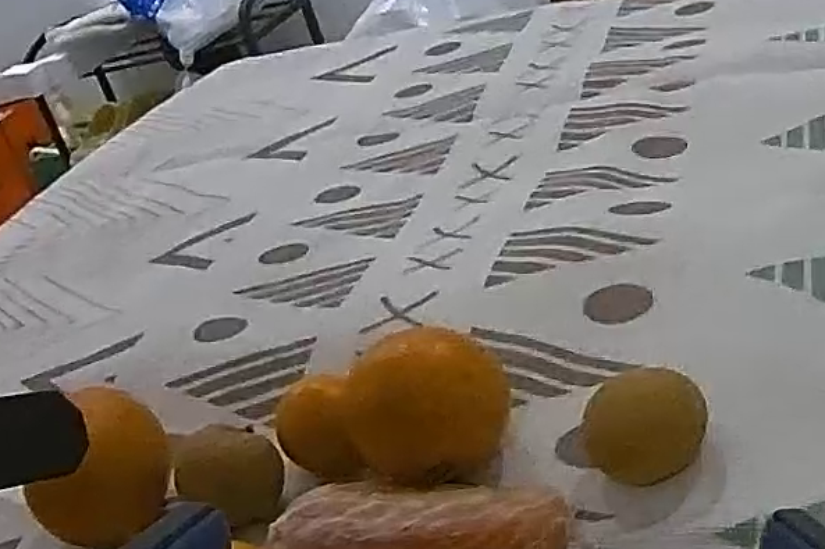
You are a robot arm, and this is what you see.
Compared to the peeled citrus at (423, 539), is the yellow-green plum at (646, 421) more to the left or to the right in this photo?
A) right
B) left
A
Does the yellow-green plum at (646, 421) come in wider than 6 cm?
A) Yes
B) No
B
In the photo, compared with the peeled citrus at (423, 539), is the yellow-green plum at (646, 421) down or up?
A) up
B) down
A
